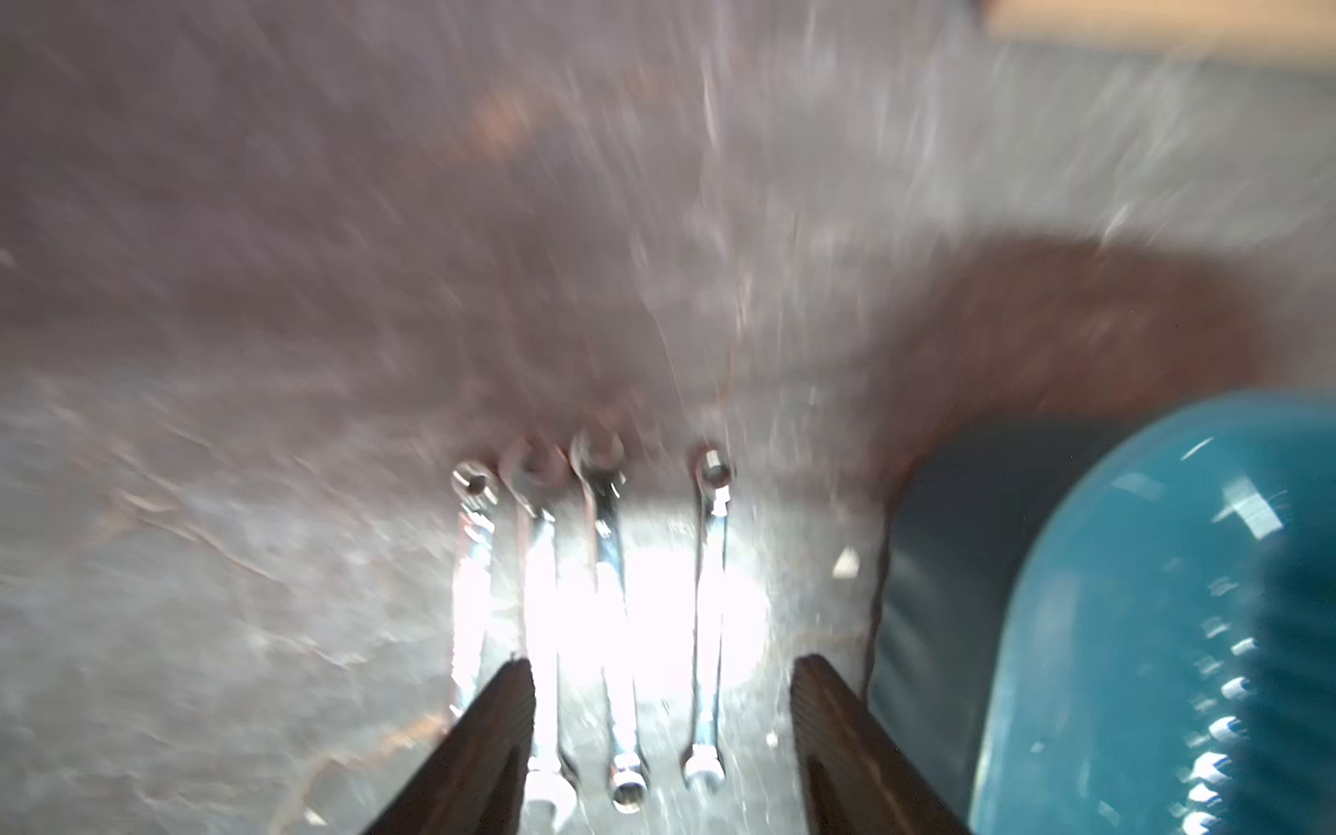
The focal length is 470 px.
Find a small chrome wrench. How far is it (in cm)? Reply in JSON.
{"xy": [702, 763], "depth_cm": 16.5}
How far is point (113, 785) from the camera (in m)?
0.149
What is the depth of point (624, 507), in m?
0.154
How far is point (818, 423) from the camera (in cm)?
15.7
